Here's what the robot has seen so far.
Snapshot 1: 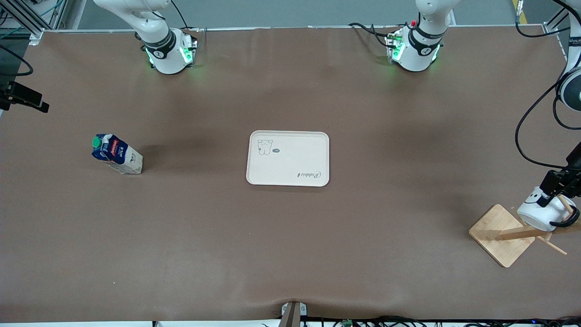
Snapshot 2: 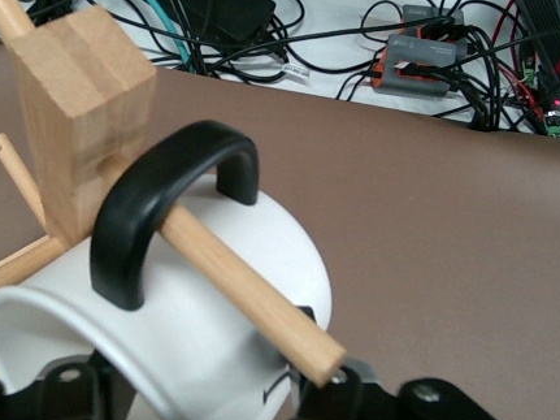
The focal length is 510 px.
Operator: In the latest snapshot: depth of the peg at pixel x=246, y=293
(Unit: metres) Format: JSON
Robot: {"result_m": 0.113}
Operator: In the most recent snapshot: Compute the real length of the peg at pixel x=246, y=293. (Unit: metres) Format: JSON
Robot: {"result_m": 0.051}
